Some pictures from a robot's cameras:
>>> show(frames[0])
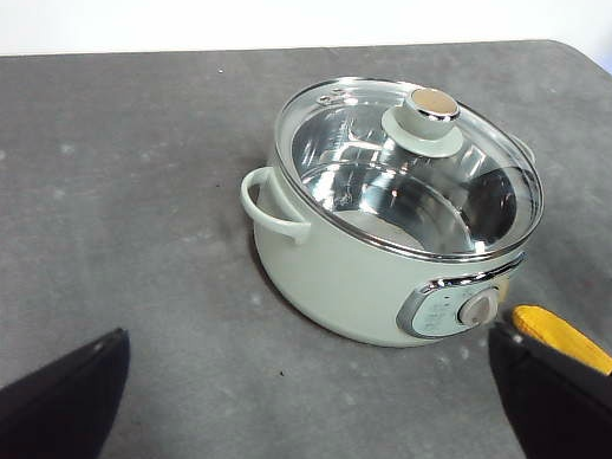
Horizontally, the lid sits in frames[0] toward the right.
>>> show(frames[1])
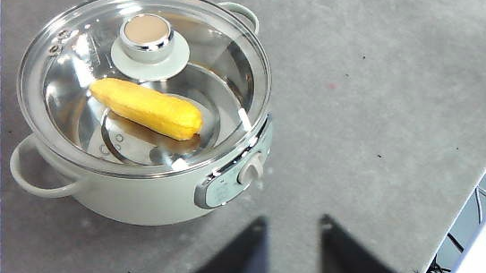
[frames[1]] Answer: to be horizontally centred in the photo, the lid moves right.
